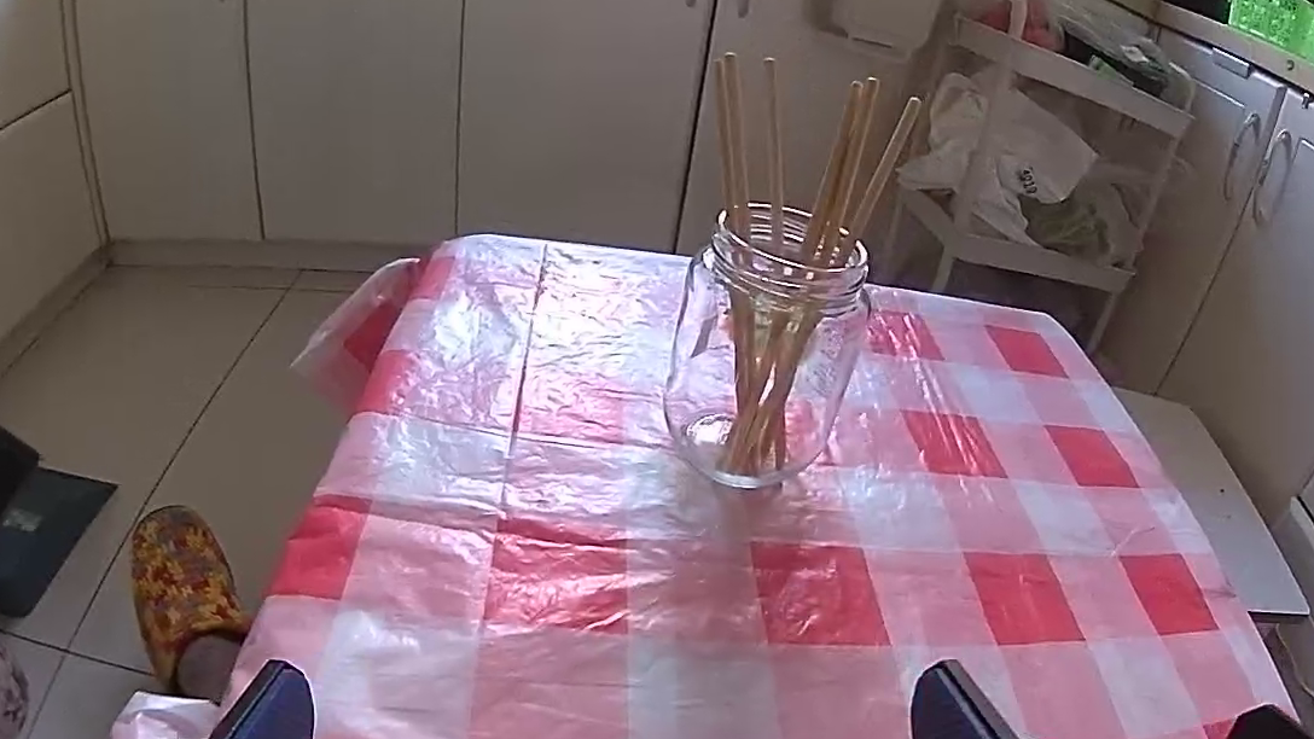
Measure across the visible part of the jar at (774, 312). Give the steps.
True size ≈ 13.1 cm
Edge pixels: (740, 486), (795, 210)
Apparent size = sqrt((795 - 740)^2 + (486 - 210)^2) = 281 px
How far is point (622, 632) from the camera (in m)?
0.28
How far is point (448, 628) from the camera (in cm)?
27.0
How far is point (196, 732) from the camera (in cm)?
26.7
